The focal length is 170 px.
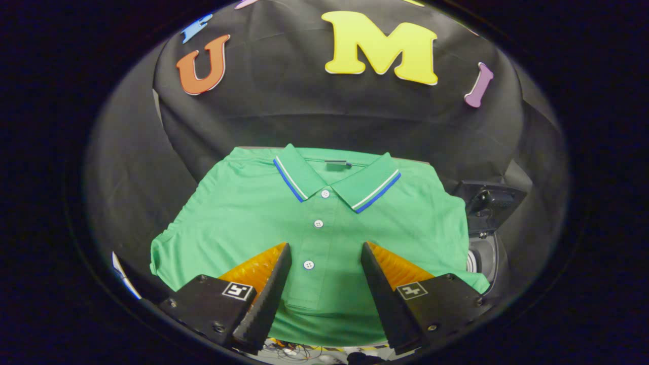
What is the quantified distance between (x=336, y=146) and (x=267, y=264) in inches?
24.60

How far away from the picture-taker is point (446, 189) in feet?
2.797

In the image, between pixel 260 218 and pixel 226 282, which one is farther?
pixel 260 218

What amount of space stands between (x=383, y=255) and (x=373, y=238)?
0.167ft

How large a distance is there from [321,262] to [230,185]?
19.4cm

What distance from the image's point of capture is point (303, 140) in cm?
64.4

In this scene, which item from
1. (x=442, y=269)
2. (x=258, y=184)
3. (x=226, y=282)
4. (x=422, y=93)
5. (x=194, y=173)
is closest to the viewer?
(x=226, y=282)

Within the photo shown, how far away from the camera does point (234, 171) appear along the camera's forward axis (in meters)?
0.259

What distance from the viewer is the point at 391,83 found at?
1.314ft

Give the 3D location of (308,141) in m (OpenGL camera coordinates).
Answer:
(-0.081, 0.225, -0.648)

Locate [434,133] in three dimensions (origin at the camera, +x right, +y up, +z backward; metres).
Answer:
(0.450, 0.274, -0.565)

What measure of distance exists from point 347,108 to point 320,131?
147mm

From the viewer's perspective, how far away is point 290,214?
0.653ft

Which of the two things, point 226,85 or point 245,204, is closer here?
point 245,204

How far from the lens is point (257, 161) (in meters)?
0.277

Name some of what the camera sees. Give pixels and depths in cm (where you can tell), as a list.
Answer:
- blue-and-white striped collar [299,177]: 23.7 cm
- green polo shirt [244,212]: 20.0 cm
- washing machine [484,253]

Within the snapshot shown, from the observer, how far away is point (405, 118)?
0.521 m

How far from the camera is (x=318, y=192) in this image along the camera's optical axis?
0.727ft
